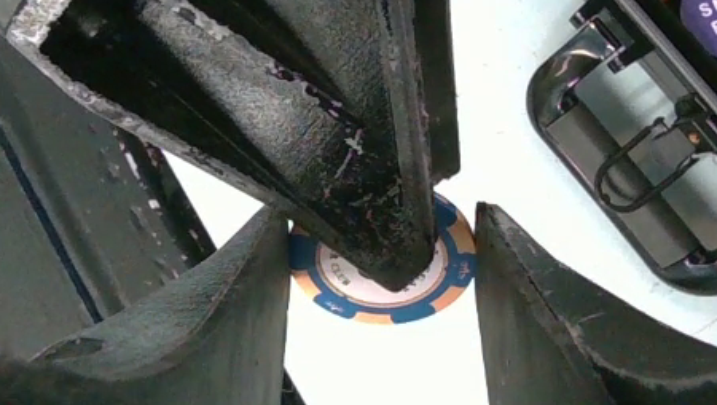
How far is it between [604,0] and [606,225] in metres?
0.113

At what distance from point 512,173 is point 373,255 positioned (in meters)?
0.235

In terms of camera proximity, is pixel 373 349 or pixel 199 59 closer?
pixel 199 59

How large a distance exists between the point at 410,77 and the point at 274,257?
0.122ft

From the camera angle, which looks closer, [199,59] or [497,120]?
[199,59]

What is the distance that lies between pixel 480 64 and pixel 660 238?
0.122 meters

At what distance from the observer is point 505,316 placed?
85 millimetres

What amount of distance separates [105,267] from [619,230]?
0.271 metres

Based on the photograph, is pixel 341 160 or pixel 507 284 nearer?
pixel 507 284

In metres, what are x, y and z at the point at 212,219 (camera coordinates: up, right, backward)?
(-0.008, -0.078, -0.373)

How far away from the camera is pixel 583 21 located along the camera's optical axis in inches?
11.82

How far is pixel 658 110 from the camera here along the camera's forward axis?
334 mm

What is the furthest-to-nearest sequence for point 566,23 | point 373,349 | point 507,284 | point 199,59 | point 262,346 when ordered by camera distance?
1. point 373,349
2. point 566,23
3. point 199,59
4. point 507,284
5. point 262,346

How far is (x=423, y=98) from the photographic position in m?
0.111

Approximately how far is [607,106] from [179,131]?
27.2cm

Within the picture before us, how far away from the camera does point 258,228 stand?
0.120 m

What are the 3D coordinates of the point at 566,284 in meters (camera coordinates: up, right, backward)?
(-0.011, 0.029, -0.095)

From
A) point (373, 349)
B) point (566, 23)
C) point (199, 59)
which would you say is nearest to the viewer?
point (199, 59)

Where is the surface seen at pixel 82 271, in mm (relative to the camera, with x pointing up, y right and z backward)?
(-37, -150, -383)

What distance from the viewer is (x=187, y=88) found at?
120 mm

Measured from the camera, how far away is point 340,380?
0.365 m

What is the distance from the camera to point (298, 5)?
0.357 feet

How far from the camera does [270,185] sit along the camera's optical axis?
4.84 inches
